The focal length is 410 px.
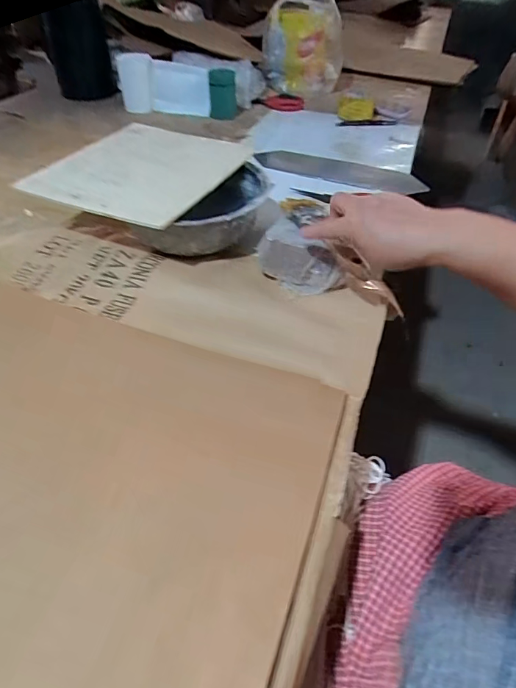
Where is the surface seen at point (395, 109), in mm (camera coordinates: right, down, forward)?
(379, -648, 1131)

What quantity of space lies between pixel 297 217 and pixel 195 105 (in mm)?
768

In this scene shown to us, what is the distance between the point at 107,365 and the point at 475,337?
4.677 ft

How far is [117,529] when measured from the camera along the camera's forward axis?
1.040 feet

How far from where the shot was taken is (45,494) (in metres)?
0.338

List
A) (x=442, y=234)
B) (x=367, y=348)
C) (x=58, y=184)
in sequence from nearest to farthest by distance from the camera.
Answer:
(x=442, y=234)
(x=367, y=348)
(x=58, y=184)

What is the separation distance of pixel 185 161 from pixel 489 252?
484 millimetres

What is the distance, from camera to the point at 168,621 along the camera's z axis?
0.891ft

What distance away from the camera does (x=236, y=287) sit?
0.534 meters

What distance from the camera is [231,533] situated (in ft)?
1.051

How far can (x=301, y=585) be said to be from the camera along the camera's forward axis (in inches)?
11.72

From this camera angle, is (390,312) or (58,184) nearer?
(390,312)

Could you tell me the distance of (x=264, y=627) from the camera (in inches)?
10.76

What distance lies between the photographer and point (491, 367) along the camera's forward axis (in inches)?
54.16

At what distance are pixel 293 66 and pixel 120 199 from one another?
98.1cm

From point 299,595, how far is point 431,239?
305 millimetres

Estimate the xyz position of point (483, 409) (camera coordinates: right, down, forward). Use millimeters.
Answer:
(686, 198, 1247)

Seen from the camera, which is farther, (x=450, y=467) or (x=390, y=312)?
(x=390, y=312)

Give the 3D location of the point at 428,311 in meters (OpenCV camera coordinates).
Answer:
(0.649, -0.124, 1.555)

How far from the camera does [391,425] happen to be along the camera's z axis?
119.3cm

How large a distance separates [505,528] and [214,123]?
1.088 metres

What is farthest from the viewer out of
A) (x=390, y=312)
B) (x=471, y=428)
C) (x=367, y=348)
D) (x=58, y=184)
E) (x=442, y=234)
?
(x=471, y=428)

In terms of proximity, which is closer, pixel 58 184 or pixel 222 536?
pixel 222 536
